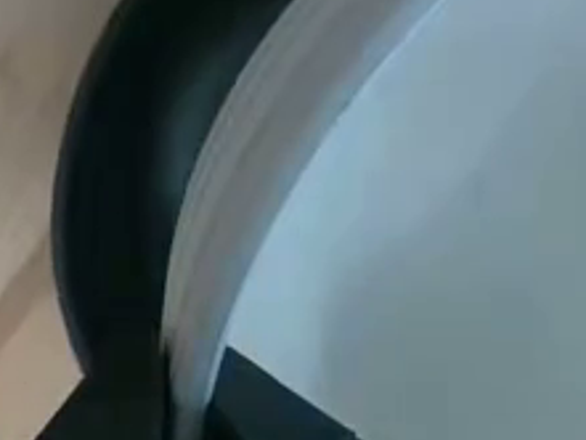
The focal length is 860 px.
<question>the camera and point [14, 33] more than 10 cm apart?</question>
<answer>yes</answer>
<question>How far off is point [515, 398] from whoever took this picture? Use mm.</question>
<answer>140 mm</answer>
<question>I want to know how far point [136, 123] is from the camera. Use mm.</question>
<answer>176 mm</answer>
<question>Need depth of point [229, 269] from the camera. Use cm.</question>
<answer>8.5 cm</answer>
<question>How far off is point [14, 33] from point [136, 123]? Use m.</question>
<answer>0.052 m</answer>
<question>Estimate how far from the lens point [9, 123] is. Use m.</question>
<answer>0.211 m</answer>
